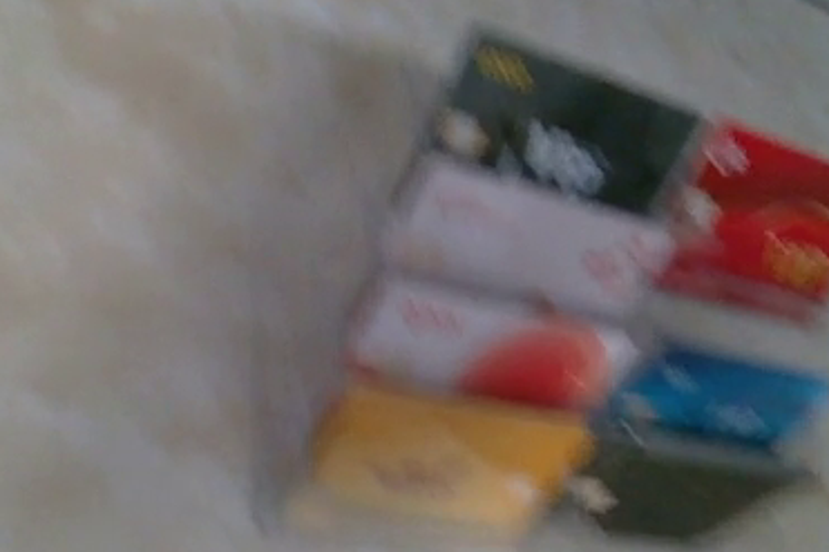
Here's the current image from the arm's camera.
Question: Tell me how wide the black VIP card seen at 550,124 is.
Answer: 3.2 cm

